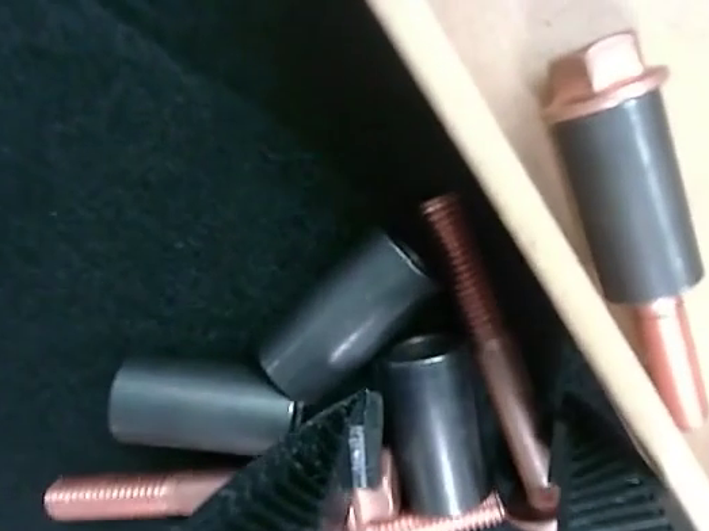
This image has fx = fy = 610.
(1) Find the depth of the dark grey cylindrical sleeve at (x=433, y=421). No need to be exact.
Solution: 128 millimetres
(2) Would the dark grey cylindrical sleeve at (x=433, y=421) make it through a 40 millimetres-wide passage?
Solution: Yes
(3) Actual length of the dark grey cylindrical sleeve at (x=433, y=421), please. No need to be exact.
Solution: 39 millimetres
